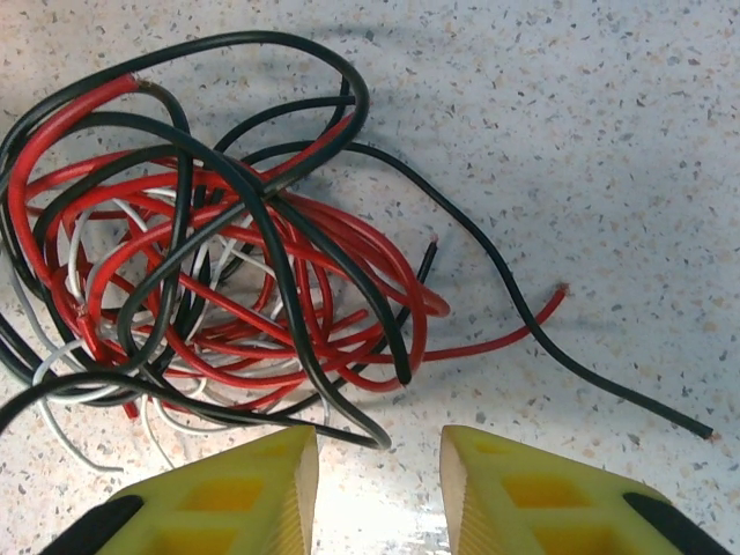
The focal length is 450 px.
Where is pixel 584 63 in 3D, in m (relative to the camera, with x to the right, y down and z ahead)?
(0.075, -0.077, 0.158)

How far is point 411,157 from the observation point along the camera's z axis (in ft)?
0.535

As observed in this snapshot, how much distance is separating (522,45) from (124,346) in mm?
165

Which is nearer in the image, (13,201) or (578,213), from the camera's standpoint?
(13,201)

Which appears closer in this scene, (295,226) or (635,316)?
(295,226)

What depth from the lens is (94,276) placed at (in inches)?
5.08

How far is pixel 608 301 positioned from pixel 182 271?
0.142m

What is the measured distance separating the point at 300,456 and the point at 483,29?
15.8 centimetres

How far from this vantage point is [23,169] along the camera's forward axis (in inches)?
4.41

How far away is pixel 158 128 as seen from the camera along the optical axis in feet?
0.348

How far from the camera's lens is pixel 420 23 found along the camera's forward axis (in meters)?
0.166

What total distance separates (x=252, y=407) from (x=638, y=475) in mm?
132

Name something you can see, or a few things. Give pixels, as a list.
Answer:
- cables (220, 266)

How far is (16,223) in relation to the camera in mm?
119

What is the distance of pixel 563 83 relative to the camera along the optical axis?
0.158 metres

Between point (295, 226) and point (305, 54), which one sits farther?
point (305, 54)

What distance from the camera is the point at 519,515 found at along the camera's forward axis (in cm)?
5.9

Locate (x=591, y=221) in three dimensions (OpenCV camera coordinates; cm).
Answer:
(7.5, -2.1, 15.4)
